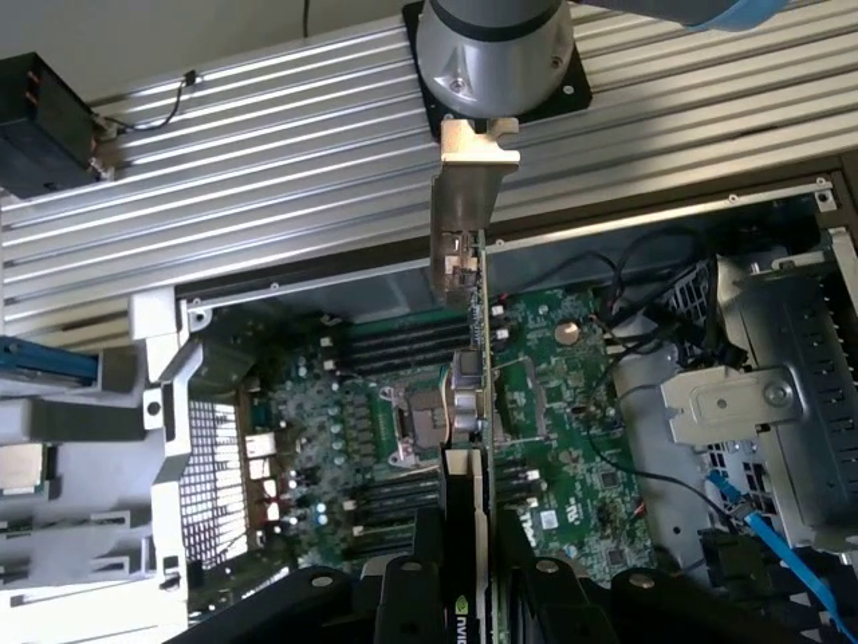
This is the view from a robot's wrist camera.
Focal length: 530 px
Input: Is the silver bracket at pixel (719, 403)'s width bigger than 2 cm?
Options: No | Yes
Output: Yes
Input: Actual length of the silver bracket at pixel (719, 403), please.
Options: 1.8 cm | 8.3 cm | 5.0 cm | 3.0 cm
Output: 8.3 cm
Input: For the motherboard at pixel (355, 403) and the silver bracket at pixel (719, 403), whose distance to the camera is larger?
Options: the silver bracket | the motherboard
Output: the motherboard
